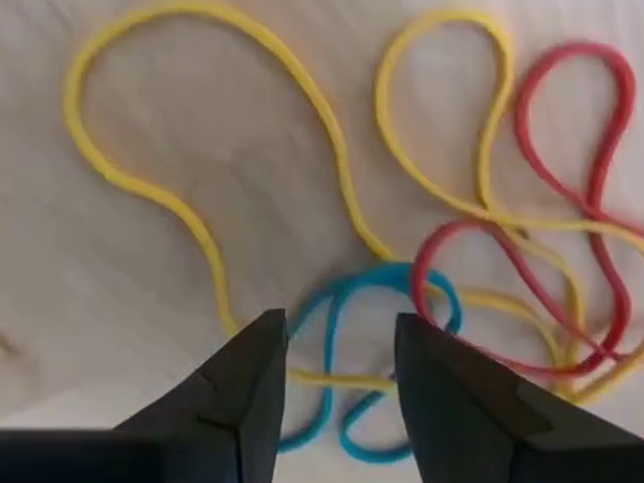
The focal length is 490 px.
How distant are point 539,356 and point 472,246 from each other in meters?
0.040

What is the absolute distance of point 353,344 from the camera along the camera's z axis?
0.124m

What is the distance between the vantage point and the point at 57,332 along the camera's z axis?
119 mm

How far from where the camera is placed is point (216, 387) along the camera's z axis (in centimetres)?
6.8

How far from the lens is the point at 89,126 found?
0.094m

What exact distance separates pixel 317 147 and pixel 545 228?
5.2cm

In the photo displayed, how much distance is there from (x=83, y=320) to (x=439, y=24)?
0.338 ft

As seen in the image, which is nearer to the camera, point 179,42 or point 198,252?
point 179,42

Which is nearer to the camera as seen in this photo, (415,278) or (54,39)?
(54,39)

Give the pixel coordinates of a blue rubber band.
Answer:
[362,404]

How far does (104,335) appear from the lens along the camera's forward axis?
0.120 m

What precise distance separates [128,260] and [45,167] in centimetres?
2.6

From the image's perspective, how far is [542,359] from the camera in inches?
5.06

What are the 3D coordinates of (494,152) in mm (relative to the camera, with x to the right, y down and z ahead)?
(35, -18, 100)

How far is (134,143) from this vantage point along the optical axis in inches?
3.77

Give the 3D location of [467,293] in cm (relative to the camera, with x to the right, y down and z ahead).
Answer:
(3.4, 1.2, 11.6)

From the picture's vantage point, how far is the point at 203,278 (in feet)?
0.369
